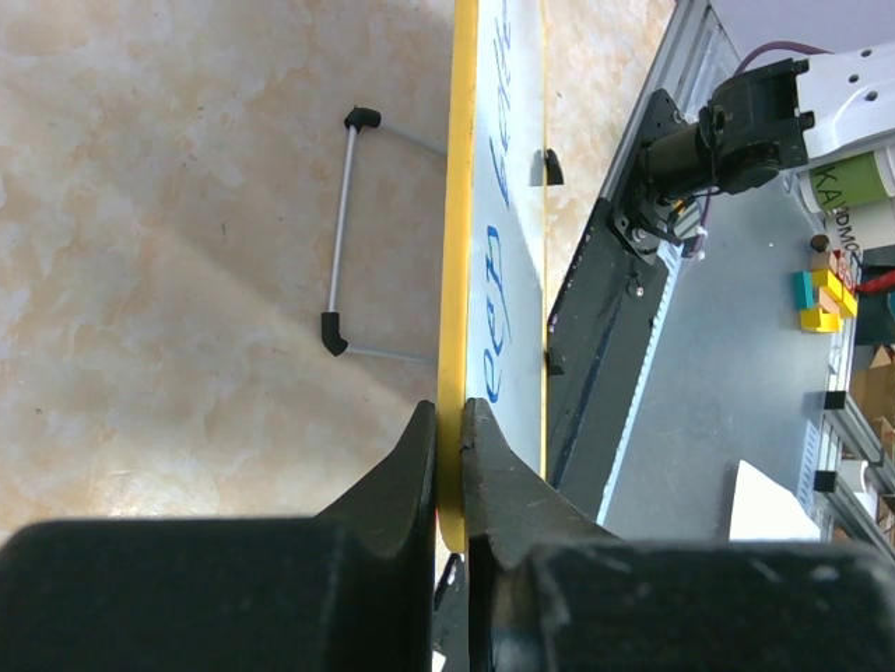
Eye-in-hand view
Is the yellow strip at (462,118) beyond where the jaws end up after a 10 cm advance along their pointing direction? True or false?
false
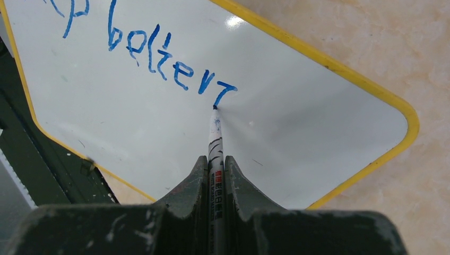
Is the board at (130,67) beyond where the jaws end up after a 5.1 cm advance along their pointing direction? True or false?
true
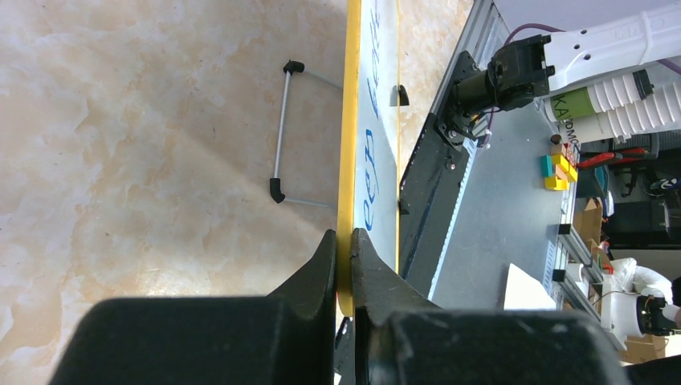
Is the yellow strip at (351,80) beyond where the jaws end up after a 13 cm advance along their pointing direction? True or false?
false
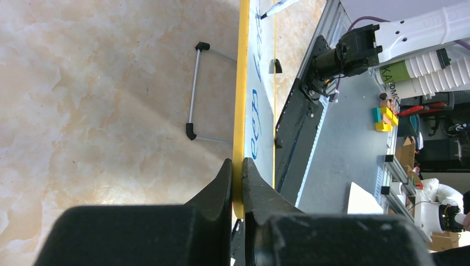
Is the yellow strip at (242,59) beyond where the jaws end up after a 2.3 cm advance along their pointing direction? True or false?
true
